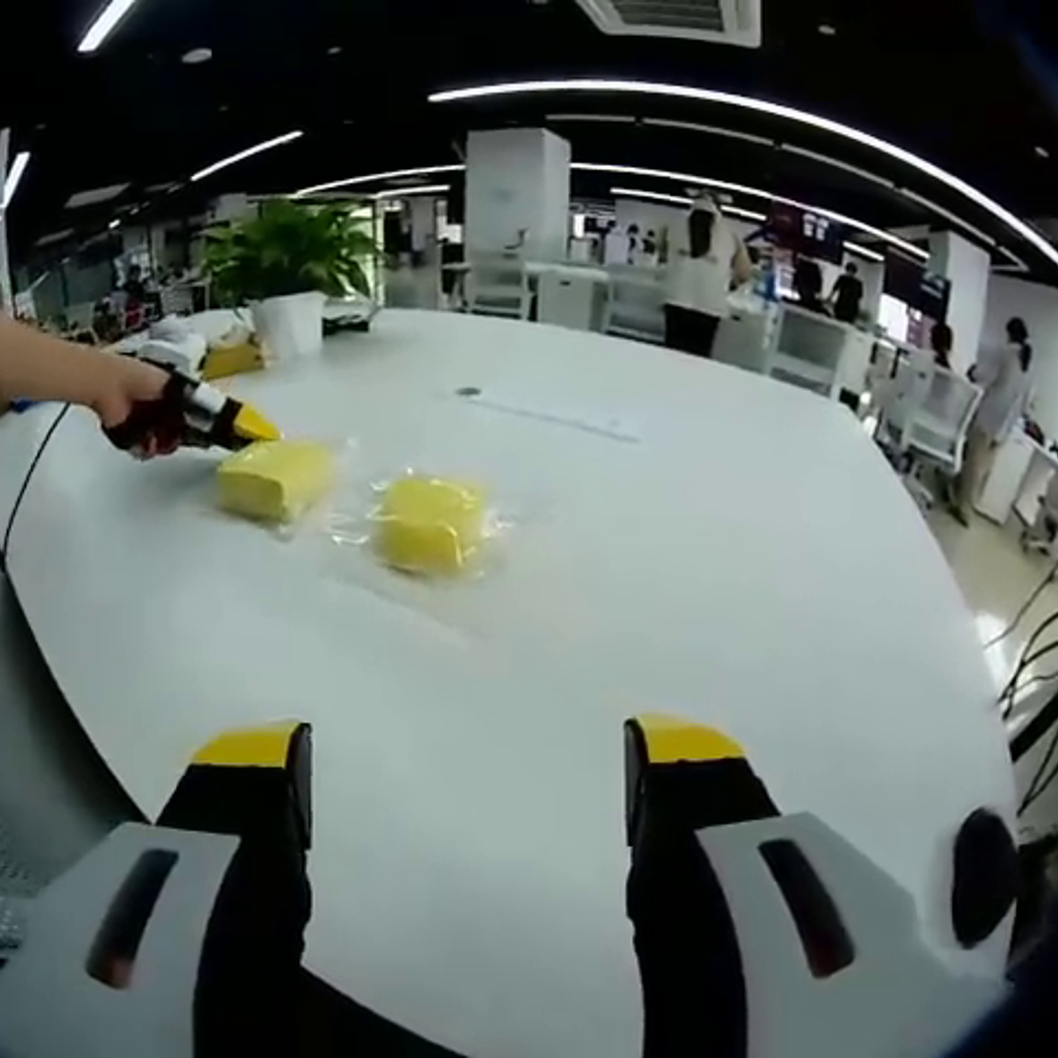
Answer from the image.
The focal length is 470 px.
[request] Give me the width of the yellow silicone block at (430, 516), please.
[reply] 7.2 cm
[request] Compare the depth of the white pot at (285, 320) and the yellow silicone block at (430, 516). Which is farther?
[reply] the white pot
